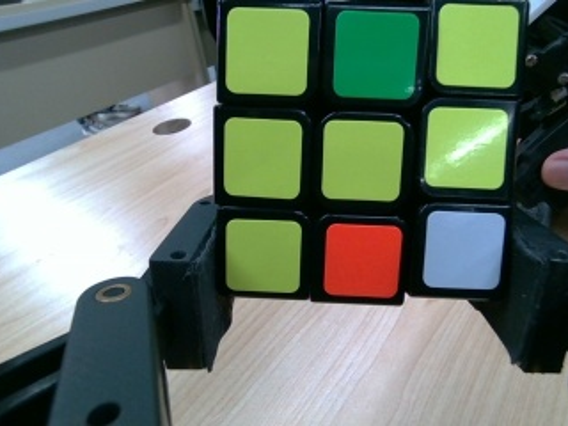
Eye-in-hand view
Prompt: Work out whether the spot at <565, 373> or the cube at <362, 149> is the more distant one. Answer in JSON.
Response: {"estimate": "spot at <565, 373>"}

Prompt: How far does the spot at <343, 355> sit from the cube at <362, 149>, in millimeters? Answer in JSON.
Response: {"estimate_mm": 154}

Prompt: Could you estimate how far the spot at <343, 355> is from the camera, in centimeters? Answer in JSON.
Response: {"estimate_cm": 20.4}

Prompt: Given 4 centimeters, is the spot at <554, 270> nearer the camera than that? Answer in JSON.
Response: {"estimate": false}

